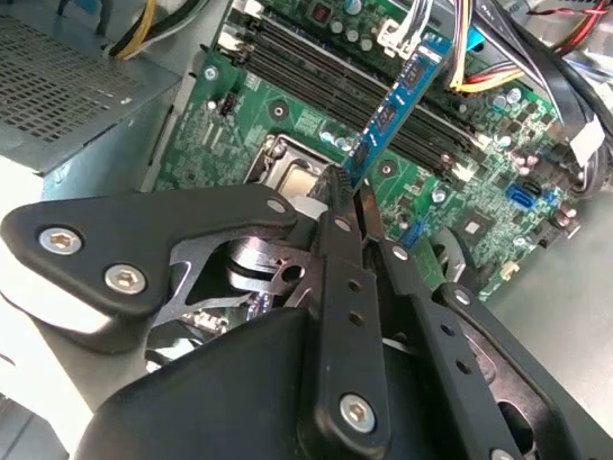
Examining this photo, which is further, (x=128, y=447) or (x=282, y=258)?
(x=282, y=258)

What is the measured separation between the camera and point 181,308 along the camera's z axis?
101 mm

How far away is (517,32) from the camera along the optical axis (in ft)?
0.609

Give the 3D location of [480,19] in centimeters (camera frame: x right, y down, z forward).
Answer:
(7.7, -9.2, 19.3)

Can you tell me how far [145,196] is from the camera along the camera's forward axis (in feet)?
0.317

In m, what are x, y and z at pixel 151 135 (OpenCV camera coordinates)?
(-0.091, -0.055, 0.260)

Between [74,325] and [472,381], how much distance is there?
71mm

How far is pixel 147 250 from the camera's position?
0.273 feet

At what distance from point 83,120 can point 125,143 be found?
0.037 m

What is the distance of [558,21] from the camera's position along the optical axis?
19.2cm

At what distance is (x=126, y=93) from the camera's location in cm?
20.7

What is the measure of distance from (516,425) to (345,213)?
0.234 feet

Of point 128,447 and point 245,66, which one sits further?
point 245,66

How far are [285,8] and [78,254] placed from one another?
0.203 m

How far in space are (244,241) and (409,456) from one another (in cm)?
6.2

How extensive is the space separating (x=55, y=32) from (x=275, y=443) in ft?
0.799

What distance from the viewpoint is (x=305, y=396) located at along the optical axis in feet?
0.229

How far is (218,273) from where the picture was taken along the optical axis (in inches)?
4.52

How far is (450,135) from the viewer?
0.257 metres

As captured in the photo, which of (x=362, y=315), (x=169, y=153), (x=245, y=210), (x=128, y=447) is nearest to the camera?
(x=128, y=447)

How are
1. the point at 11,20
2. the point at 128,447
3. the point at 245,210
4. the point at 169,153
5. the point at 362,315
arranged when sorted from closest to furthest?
the point at 128,447 → the point at 362,315 → the point at 245,210 → the point at 11,20 → the point at 169,153

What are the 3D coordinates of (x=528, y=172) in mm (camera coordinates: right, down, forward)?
(132, -34, 262)
